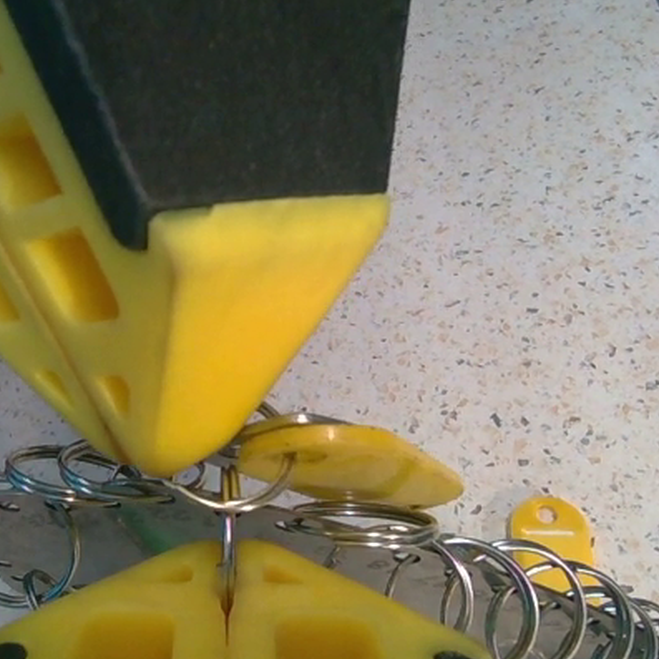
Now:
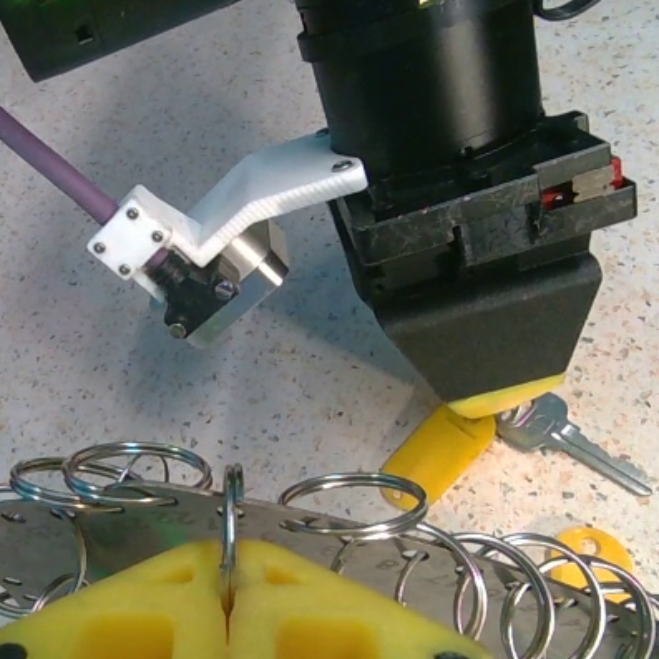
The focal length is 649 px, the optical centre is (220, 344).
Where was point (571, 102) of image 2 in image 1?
[503, 83]
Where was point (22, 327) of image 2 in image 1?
[1, 361]
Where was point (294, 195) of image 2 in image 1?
moved
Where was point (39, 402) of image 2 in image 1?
[21, 431]
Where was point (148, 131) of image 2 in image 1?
hidden
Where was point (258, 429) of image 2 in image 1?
hidden
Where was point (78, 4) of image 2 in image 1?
moved
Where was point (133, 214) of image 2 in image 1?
moved
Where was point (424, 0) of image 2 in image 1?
moved
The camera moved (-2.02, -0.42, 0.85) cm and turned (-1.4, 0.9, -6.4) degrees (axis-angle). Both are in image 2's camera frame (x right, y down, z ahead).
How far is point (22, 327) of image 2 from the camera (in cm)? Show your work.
In image 1: (1, 361)
Lens distortion: small
Without the rotation = (1, 361) rotated by (1.4, -0.9, 6.4) degrees = (-10, 320)
Parallax in x = -10 - 22 = -32 px
Pixels from centre = -10 - 220 = -230 px
Depth = (focal length * move right - pixels from centre * move ahead) / parallax = (649 * (-2.02) - (-230) * 0.85) / (-32) = (-1310.98 - (-195.5)) / (-32) = -1115.48 / (-32) = 34.9 cm
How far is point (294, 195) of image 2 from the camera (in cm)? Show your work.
In image 1: it moved, so can't triangulate
Estimated depth: about 16.7 cm
